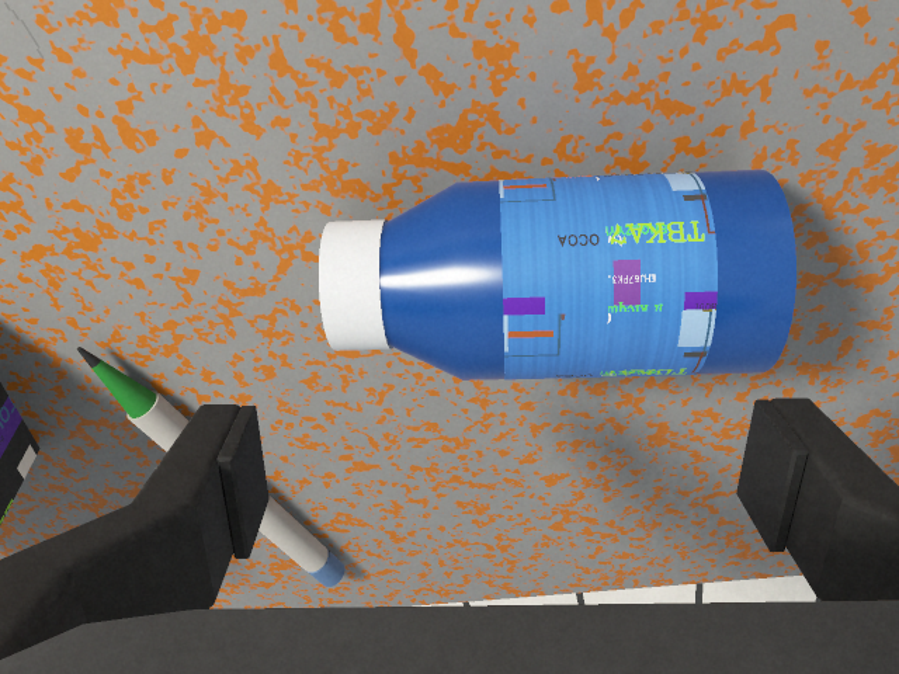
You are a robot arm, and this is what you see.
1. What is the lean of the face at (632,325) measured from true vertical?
74 deg
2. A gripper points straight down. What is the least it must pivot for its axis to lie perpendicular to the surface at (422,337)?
27 deg
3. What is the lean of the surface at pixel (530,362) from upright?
80 deg
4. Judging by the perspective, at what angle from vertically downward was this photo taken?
45 deg
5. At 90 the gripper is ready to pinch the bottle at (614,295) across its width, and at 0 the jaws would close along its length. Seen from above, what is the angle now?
4 deg
